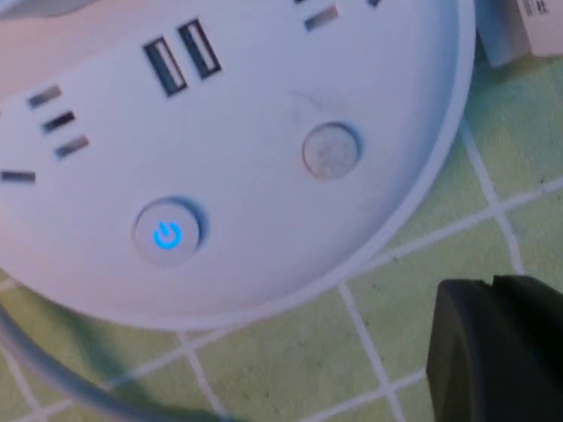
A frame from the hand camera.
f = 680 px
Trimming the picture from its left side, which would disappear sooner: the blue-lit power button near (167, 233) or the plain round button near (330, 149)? the blue-lit power button
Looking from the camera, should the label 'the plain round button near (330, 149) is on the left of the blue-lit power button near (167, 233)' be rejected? yes
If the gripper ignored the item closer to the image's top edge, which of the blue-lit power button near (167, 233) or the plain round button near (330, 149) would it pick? the blue-lit power button
